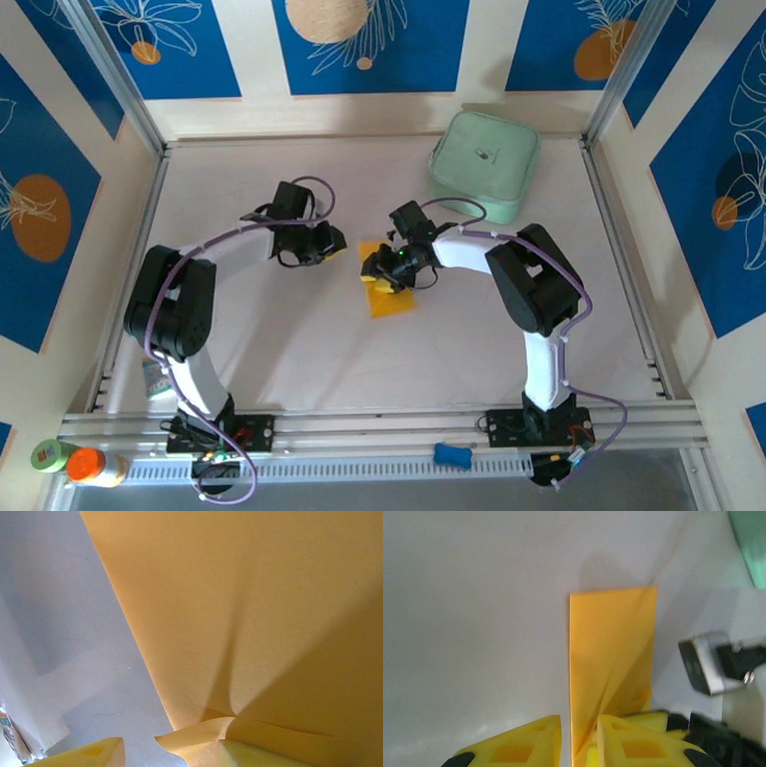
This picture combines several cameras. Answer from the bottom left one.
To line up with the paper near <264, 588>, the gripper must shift right.
